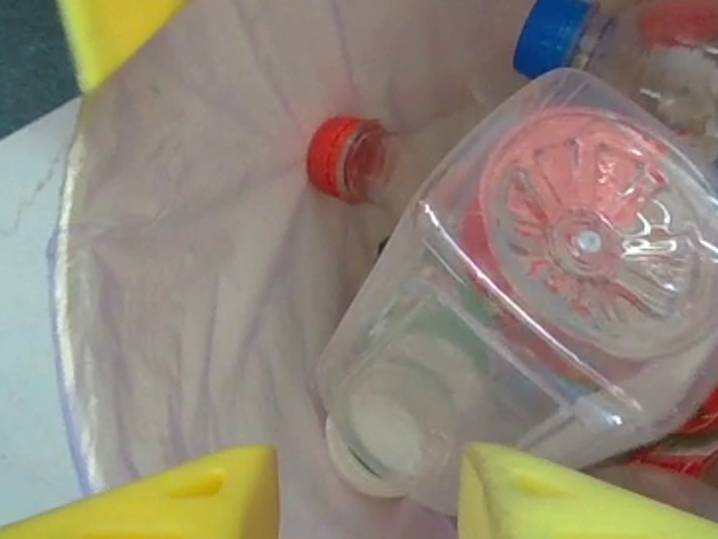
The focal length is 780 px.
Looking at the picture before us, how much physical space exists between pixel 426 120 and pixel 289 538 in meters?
0.17

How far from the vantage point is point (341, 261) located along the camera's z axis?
0.30 metres

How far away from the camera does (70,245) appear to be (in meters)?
0.18

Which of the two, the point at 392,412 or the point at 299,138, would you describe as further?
the point at 299,138

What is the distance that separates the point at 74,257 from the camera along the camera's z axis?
0.18 metres

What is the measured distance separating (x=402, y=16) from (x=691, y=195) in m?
0.14

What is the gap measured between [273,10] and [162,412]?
0.12m

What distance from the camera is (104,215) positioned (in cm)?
18.9

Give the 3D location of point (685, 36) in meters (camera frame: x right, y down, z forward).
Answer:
(0.114, -0.082, 0.267)

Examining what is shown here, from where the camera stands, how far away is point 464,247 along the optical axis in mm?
189

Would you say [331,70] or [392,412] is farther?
[331,70]

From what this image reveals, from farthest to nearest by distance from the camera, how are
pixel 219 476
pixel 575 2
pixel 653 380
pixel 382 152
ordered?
1. pixel 382 152
2. pixel 575 2
3. pixel 653 380
4. pixel 219 476

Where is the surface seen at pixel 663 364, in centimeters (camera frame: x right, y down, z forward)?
(6.8, 2.1, 17.7)

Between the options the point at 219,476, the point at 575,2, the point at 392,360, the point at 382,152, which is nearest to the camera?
the point at 219,476

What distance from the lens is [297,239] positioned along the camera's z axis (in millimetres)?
277

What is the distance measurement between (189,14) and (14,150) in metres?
0.46

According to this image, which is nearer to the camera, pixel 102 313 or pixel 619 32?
pixel 102 313

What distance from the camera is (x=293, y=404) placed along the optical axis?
0.835ft

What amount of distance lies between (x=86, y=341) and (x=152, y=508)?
101 millimetres

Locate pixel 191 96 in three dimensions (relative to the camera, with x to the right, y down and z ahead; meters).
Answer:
(-0.047, -0.049, 0.218)

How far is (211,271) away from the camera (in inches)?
9.16

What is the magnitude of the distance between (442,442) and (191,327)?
0.246ft

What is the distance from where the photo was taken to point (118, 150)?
0.19 meters
